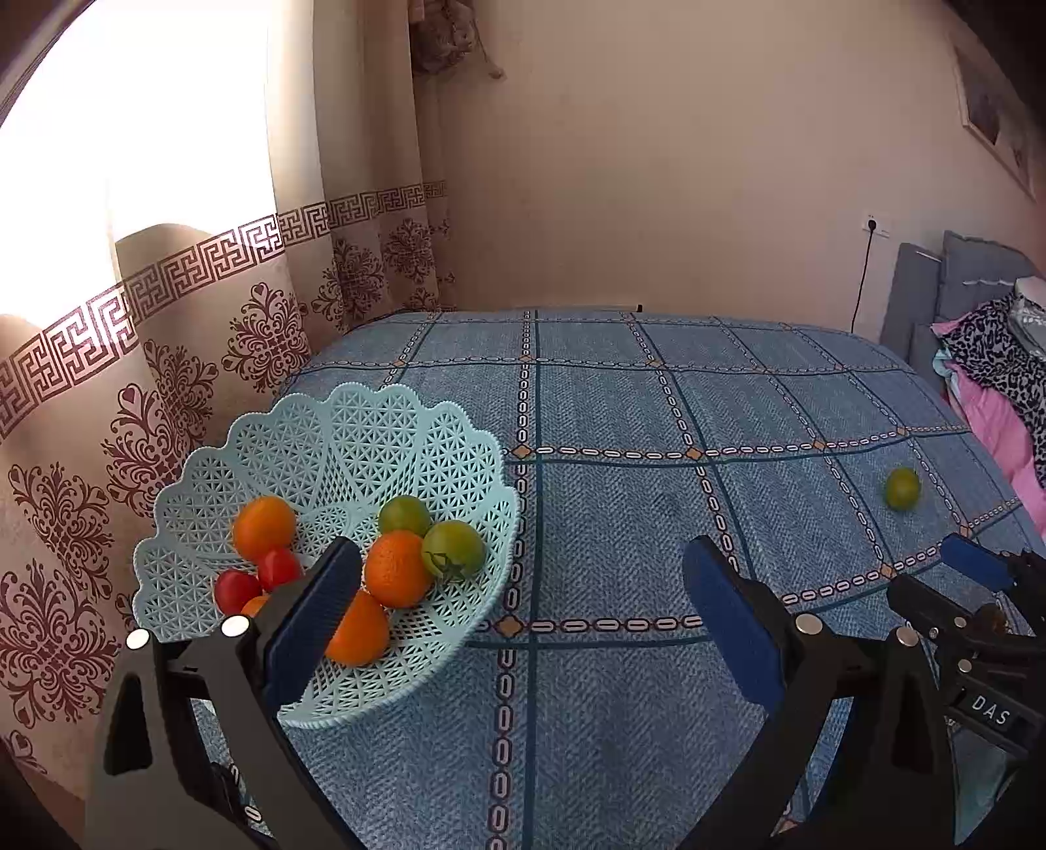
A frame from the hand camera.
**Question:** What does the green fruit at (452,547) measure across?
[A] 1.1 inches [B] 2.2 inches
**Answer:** A

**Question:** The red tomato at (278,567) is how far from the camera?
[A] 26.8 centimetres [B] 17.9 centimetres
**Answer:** B

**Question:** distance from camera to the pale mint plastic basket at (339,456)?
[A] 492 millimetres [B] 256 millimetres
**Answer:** B

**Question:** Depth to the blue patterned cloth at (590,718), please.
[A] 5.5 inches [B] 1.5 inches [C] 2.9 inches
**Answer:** A

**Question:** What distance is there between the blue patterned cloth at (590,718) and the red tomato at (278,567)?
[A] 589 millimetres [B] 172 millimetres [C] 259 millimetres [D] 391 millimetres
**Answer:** B

